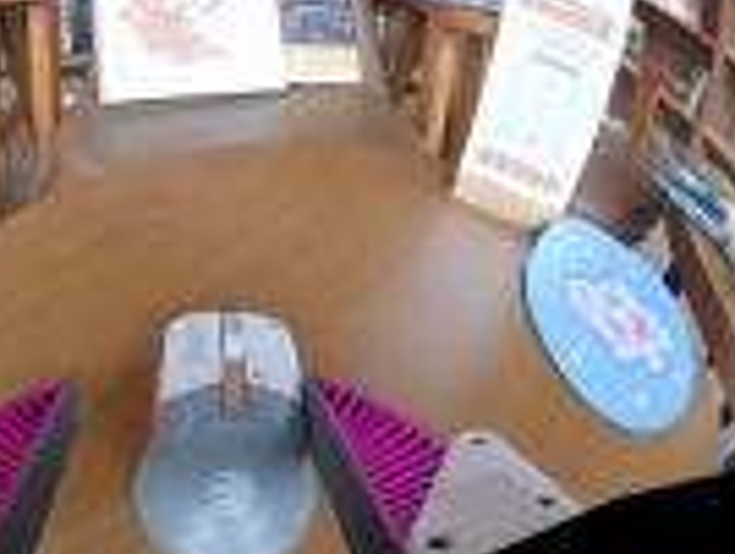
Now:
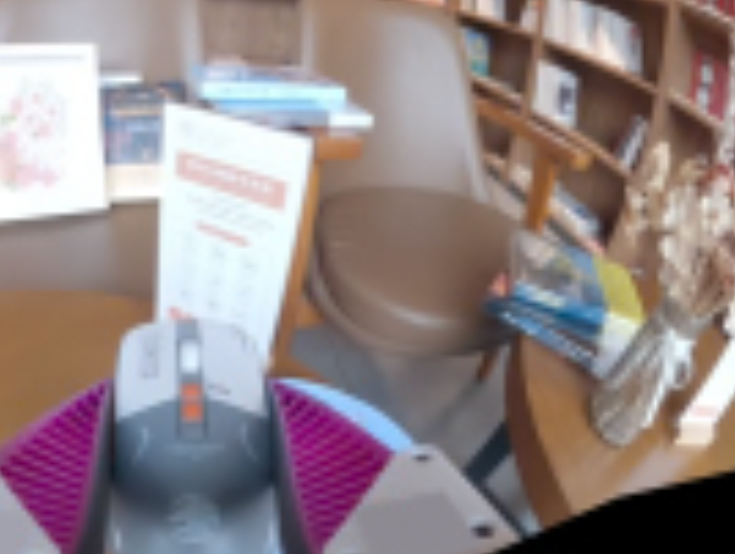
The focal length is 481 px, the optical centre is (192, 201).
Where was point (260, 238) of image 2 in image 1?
[588, 68]
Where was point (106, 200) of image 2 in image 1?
[283, 80]
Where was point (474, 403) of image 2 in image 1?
hidden
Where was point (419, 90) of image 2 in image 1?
hidden
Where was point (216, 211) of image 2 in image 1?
[553, 40]
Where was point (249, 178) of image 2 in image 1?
[587, 12]
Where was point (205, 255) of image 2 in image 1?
[535, 85]
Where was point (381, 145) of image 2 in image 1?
hidden
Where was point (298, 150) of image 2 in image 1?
out of view
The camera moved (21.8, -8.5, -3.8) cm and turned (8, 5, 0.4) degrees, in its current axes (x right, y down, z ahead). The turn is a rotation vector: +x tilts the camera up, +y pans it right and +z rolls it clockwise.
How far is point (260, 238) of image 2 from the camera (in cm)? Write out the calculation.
Same point in image 1: (588, 68)
Lens distortion: too large to triangulate
Depth ~ 31.8 cm
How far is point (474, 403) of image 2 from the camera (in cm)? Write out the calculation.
Same point in image 1: hidden, so can't triangulate
Depth ~ 105.4 cm
